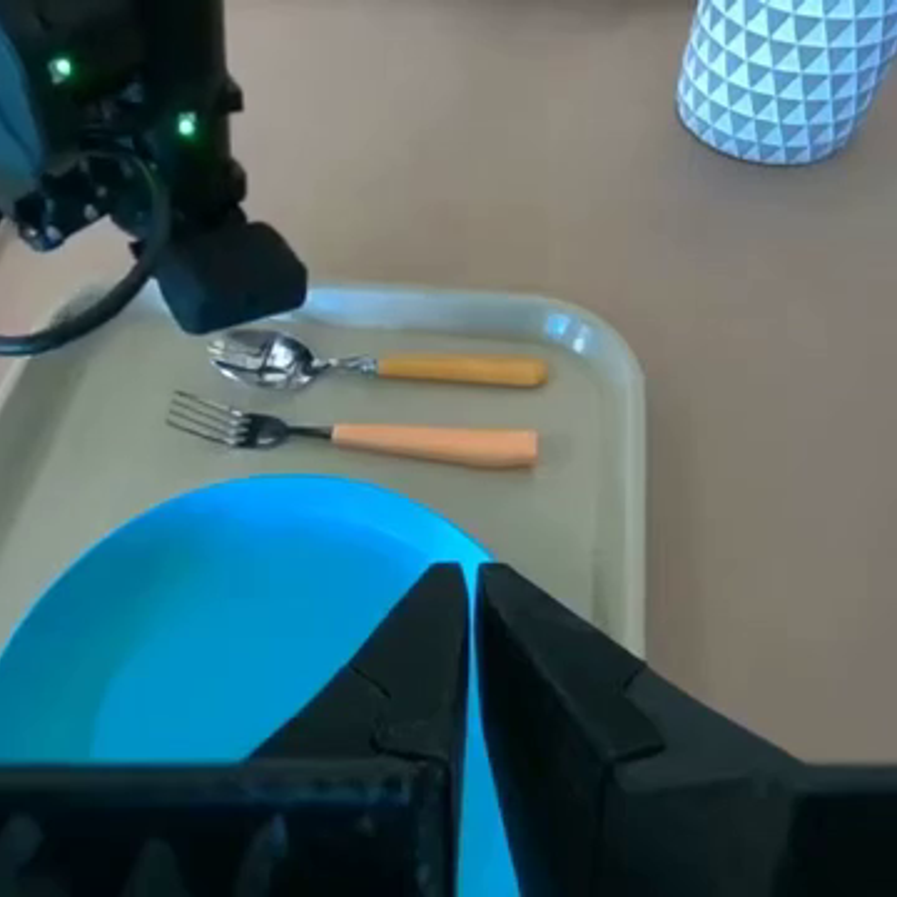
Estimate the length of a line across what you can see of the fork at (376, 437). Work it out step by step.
Physical size ~ 20.9 cm
Endpoints: (167, 415), (536, 455)
Size in the image = sqrt((536 - 167)**2 + (455 - 415)**2) = 371 px
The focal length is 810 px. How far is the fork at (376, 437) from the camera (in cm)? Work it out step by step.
Depth = focal length * physical size / size in the image = 810 * 20.9 / 371 = 45.6 cm
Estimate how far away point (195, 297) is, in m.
0.344
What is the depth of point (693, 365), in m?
0.470
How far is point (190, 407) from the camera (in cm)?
46.5
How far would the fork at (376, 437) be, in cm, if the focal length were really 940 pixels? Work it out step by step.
Depth = focal length * physical size / size in the image = 940 * 20.9 / 371 = 53.0 cm
